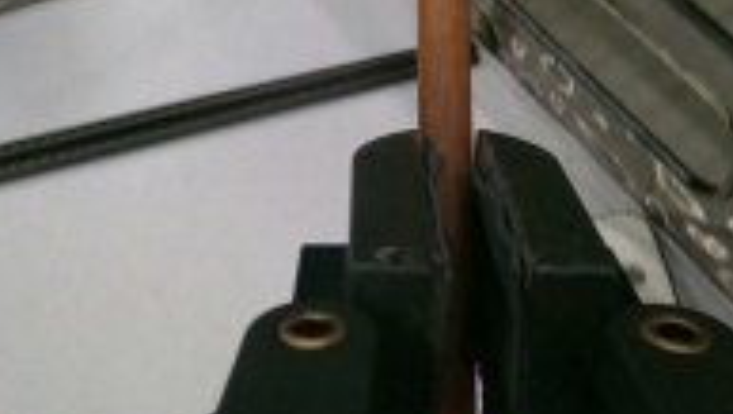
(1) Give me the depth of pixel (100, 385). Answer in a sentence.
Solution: It's about 0.210 meters away.
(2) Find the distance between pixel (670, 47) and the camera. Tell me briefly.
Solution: About 0.151 meters.
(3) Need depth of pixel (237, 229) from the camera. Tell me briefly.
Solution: Roughly 0.222 meters from the viewpoint.
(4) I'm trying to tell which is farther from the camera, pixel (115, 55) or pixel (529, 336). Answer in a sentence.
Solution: Pixel (115, 55) is the farther one.
